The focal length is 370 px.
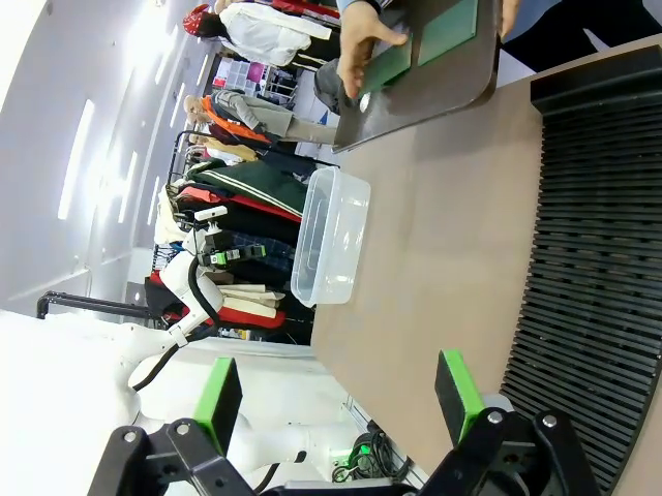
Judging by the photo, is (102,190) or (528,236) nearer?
(528,236)

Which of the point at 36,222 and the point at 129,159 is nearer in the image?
the point at 36,222

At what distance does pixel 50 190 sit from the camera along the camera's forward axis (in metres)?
2.353

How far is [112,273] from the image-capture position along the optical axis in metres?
4.808

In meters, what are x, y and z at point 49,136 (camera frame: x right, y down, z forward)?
(-2.099, -0.887, 2.096)

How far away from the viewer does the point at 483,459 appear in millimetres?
78

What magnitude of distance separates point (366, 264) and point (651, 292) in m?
0.624

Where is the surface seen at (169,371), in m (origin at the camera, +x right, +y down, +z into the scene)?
(-0.884, 0.629, 1.832)

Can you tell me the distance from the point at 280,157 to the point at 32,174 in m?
2.358

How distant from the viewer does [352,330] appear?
835mm

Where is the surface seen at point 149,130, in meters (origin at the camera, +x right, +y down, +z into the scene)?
(-2.982, -2.057, 5.366)

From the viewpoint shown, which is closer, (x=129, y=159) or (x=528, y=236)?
(x=528, y=236)

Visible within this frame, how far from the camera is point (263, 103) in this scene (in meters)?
3.205

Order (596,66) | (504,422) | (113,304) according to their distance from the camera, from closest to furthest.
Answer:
1. (504,422)
2. (596,66)
3. (113,304)

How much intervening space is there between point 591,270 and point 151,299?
210.9cm

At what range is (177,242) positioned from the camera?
197.2cm

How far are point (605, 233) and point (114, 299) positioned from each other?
5.985 metres

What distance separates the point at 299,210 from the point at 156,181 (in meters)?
5.462

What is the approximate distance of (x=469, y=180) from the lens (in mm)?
529

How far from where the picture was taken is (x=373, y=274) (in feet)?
2.574

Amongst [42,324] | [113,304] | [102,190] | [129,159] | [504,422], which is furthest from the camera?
[129,159]

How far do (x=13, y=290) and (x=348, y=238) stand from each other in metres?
2.558

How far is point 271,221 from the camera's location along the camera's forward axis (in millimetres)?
2015
